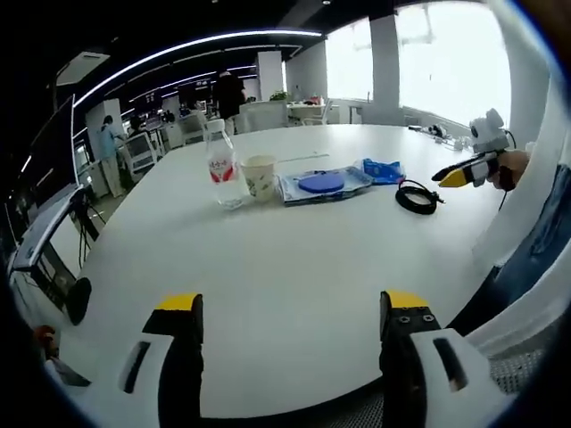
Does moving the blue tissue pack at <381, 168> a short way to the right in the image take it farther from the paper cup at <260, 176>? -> yes
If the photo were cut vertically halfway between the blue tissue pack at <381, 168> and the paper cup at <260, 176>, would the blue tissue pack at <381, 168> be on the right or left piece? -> right
